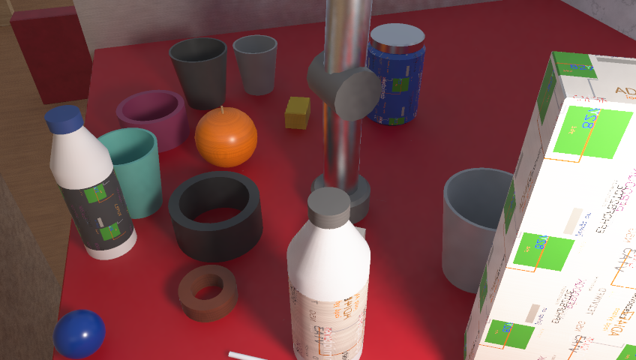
Q1. How much more remote from the camera is the cup at (201, 75) than the spot at (105, 138)? [mm] Leave out the unit.
A1. 157

Q2. How much distance lies between the cup at (201, 75) and the spot at (229, 32), point to point? [mm] Leave out the unit.
A2. 309

Q3. Tell me: the jar at (397, 71) or the ball at (79, 334), which is nearer the camera?
A3. ball

Q4. Depth-wise, which is further back, the spot at (319, 246) or the spot at (312, 102)?
A4. spot at (312, 102)

Q5. Depth of the spot at (556, 92) from the viewer? [mm] Leave out the unit.
A5. 263

